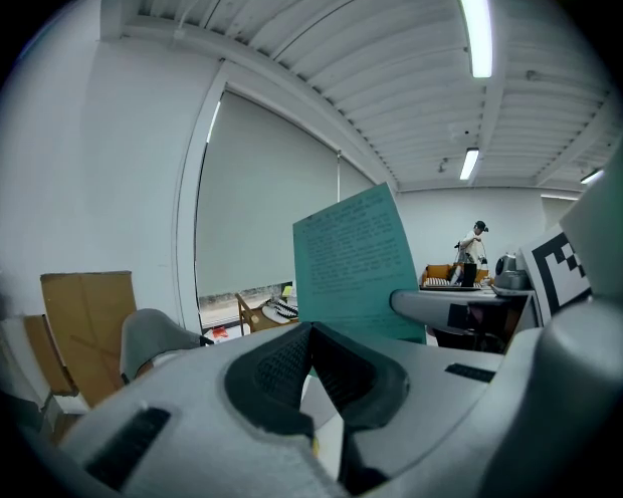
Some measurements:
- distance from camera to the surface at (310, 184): 166cm.
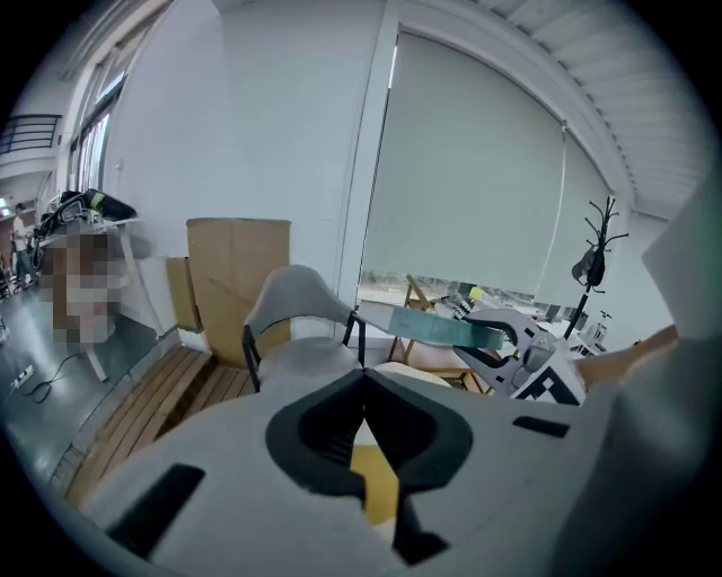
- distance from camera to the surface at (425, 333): 20cm.
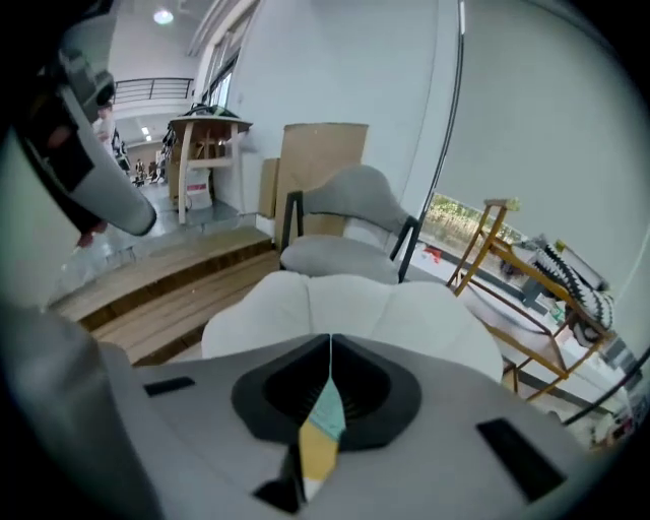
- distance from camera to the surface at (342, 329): 42cm.
